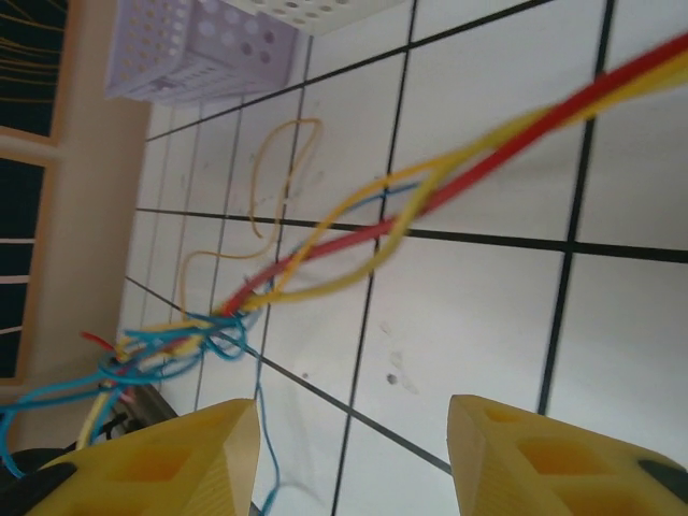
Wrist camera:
> With the white basket near (314, 16) as the goal, is the required motion of the lilac basket near (180, 51) to the left or to the right in the image?
Right
> In which vertical direction, as seen in the image, should the gripper move to get farther from the lilac basket near (180, 51)?
Down
